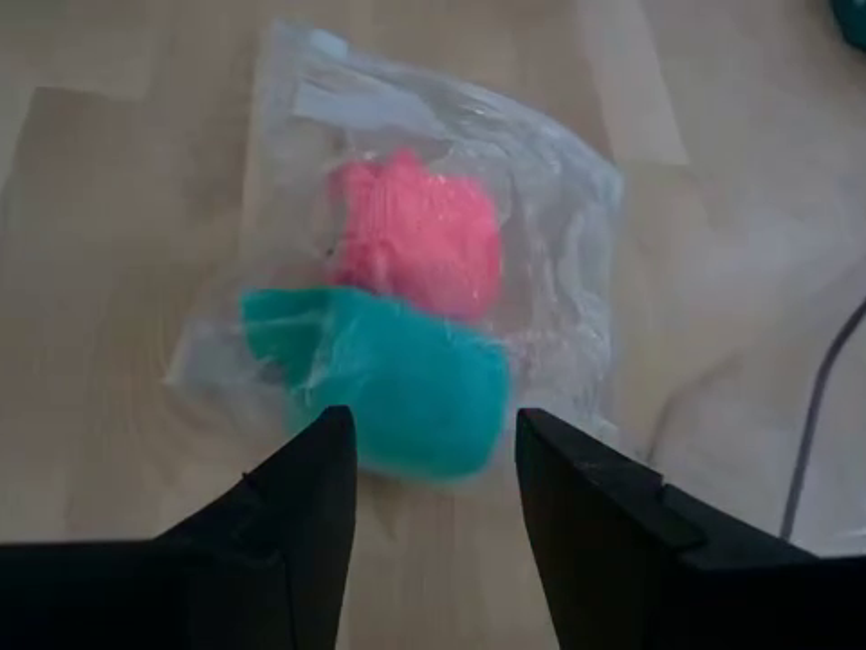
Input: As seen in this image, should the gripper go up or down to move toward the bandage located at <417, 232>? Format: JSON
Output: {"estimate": "up"}
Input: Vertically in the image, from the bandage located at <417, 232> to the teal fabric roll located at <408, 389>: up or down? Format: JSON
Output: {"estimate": "down"}
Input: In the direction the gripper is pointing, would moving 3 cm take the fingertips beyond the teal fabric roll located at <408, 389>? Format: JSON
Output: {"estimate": false}
